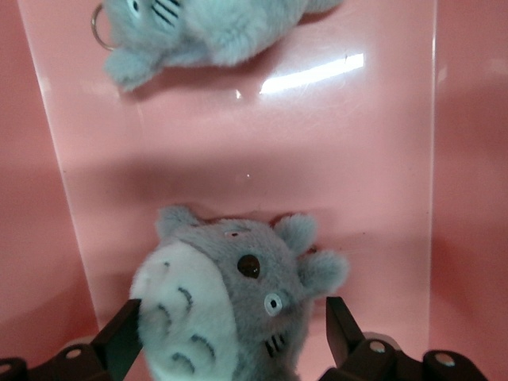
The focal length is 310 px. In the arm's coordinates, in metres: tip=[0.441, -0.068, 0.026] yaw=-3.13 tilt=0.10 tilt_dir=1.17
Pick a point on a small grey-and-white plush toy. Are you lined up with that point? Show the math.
Small grey-and-white plush toy: pixel (226, 289)
Where the gripper would land: (235, 303)
Offset right in the image ≈ -0.001 m
Offset up in the image ≈ 0.028 m
Image right, in the arm's axes = (cos(yaw), sin(yaw)) = (cos(-3.13), sin(-3.13)) = (-1.000, -0.012)
Image up, in the arm's axes = (-sin(yaw), cos(yaw)) = (0.012, -1.000)
Move = offset right * image right + offset up * image up = -0.001 * (-1.000, -0.012) + 0.028 * (0.012, -1.000) = (0.001, -0.028) m
Target = tip + move = (0.441, -0.068) + (0.001, -0.028) = (0.442, -0.096) m
Distance to move = sqrt(0.001^2 + (-0.028)^2) = 0.028 m
Lined up (within 0.02 m)? 0.028 >= 0.02, so no
